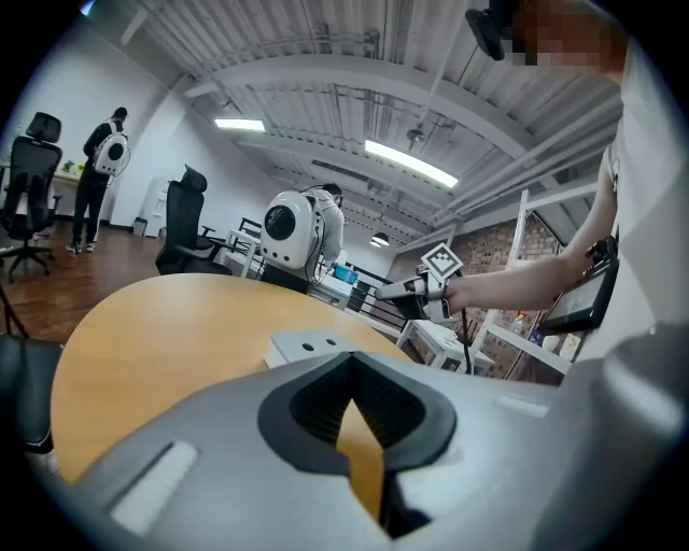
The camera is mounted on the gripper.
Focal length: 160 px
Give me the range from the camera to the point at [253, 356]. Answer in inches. Estimated at 13.1 inches.
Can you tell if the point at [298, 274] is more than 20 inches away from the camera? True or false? true
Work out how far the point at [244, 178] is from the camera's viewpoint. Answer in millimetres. That's 4404 millimetres.
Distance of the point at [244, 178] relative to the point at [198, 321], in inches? Around 236.3 inches, point to point.
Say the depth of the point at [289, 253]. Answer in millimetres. Around 849 millimetres.
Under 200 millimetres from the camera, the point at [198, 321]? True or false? false
